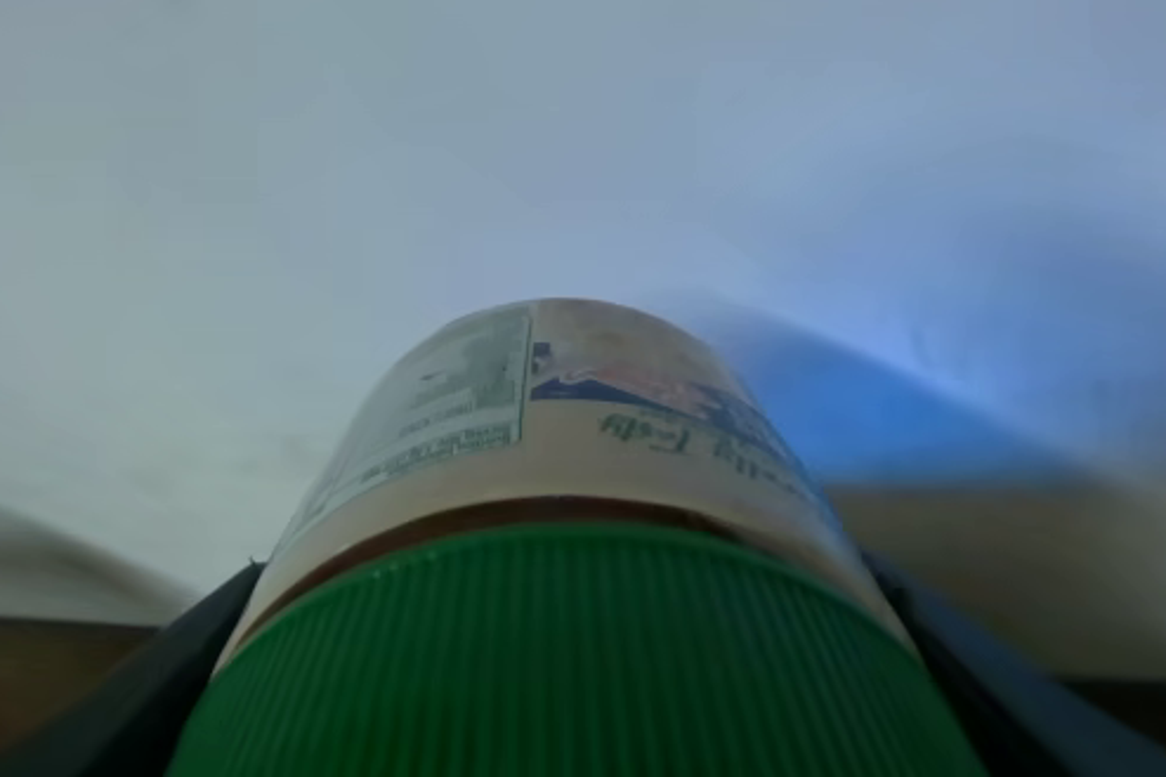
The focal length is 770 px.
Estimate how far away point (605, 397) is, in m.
0.078
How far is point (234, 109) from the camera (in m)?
0.173
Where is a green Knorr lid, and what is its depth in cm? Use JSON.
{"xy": [551, 648], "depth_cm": 5.1}
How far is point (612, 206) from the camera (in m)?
0.161
